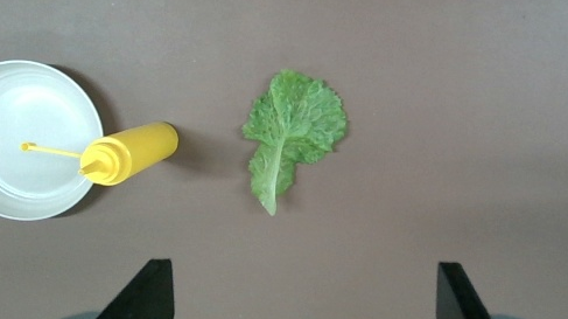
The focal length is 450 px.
Is the lettuce leaf near (297, 118) sitting left or right of the yellow squeeze bottle near (114, 158) in the photo? Answer: Right.
Hey, if I nudge the gripper 100 millimeters forward, are the fingertips going to end up short of the yellow squeeze bottle near (114, 158)? Reply YES or NO. Answer: YES.
